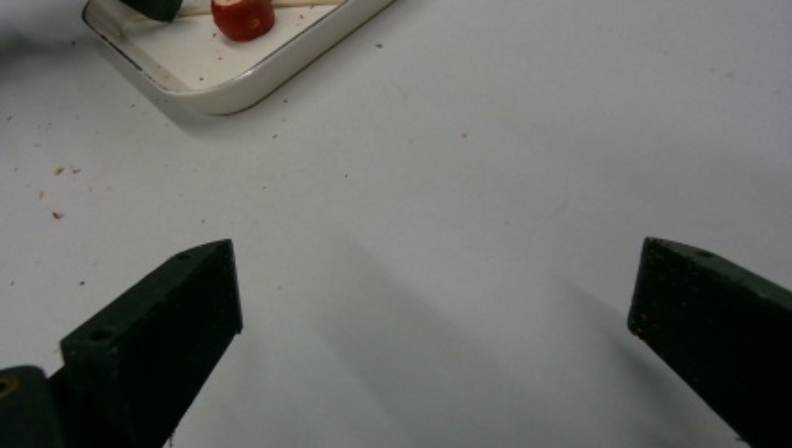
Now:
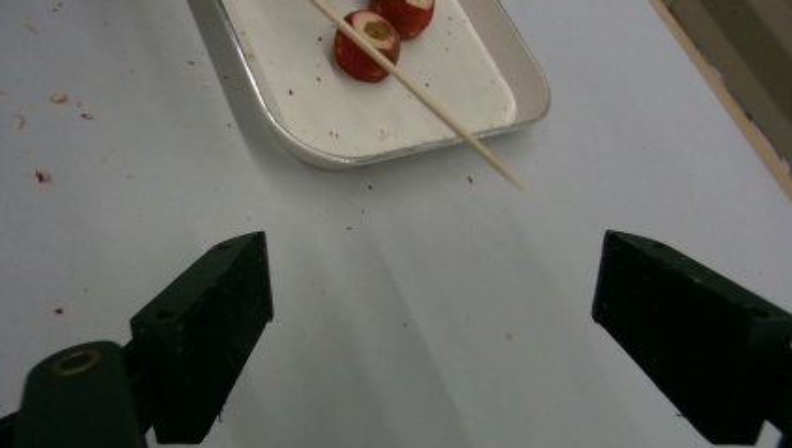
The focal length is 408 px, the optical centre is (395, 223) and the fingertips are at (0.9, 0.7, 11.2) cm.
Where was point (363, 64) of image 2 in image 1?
[239, 20]
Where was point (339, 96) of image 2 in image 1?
[239, 59]
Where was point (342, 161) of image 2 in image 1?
[240, 78]
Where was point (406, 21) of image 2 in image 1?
out of view
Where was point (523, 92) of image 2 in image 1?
out of view
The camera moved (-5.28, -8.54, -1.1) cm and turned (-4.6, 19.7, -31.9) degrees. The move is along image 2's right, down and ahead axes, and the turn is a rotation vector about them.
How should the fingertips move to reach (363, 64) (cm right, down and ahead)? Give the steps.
Same point in image 1: (239, 20)
Lens distortion: small
Without the rotation = (239, 20) rotated by (4.6, -19.7, 31.9) degrees = (227, -167)
Parallax in y = -167 - 64 = -231 px
Pixels from centre = -167 - 223 = -390 px
Depth = (focal length · move down - pixels from centre · move ahead) / parallax = (408 · (-8.54) - (-390) · (-1.1)) / (-231) = (-3484.32 - 429) / (-231) = -3913.32 / (-231) = 16.9 cm
Right of the camera = (x - centre x) · depth / focal length = (363 - 395) · 16.9 / 408 = -1.3 cm
Down from the camera = (y - centre y) · depth / focal length = (64 - 223) · 16.9 / 408 = -6.6 cm
From the fingertips = (right, down, depth) - fingertips = (-1.3, -6.6, 16.9) - (0.9, 0.7, 11.2) = (-2.2, -7.3, 5.7) cm
Between the fingers? no
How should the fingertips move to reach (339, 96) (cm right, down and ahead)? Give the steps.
Same point in image 1: (239, 59)
Lens distortion: small
Without the rotation = (239, 59) rotated by (4.6, -19.7, 31.9) degrees = (201, -127)
Parallax in y = -127 - 96 = -223 px
Pixels from centre = -127 - 223 = -350 px
Depth = (focal length · move down - pixels from centre · move ahead) / parallax = (408 · (-8.54) - (-350) · (-1.1)) / (-223) = (-3484.32 - 385) / (-223) = -3869.32 / (-223) = 17.4 cm
Right of the camera = (x - centre x) · depth / focal length = (339 - 395) · 17.4 / 408 = -2.4 cm
Down from the camera = (y - centre y) · depth / focal length = (96 - 223) · 17.4 / 408 = -5.4 cm
From the fingertips = (right, down, depth) - fingertips = (-2.4, -5.4, 17.4) - (0.9, 0.7, 11.2) = (-3.3, -6.1, 6.2) cm
Between the fingers? no
